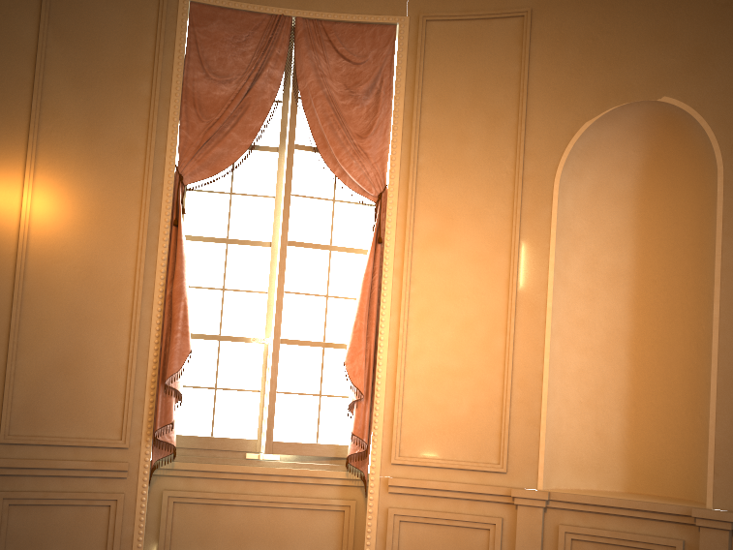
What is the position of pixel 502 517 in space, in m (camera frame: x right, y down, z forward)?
(0.79, 1.42, 4.90)

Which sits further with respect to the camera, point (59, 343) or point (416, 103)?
point (416, 103)

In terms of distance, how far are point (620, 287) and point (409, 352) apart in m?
1.36

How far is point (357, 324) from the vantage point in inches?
205

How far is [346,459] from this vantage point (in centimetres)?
538

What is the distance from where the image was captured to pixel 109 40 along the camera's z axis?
5.29 meters

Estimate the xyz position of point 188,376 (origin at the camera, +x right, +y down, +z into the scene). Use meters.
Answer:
(-1.12, 0.64, 5.40)

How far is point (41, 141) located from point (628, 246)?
11.6 ft

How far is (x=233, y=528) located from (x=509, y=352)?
203cm

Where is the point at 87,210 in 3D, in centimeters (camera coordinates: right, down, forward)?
(-163, -37, 512)

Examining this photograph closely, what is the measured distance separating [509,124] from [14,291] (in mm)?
3048

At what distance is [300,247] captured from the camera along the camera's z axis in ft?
18.0

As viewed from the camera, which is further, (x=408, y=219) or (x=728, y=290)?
(x=408, y=219)

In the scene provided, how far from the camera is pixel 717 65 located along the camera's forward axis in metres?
4.74

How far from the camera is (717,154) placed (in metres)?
4.65

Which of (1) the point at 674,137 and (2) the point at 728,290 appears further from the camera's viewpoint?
(1) the point at 674,137

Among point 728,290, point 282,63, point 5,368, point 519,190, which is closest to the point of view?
point 728,290

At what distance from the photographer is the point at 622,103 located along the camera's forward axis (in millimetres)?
5023

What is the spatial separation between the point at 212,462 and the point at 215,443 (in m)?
0.12

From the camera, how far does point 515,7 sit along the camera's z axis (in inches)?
213

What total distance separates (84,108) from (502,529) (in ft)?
11.4

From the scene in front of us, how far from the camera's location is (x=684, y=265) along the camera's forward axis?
507 centimetres

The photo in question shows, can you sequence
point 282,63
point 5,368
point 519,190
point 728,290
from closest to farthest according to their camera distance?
point 728,290 → point 5,368 → point 519,190 → point 282,63
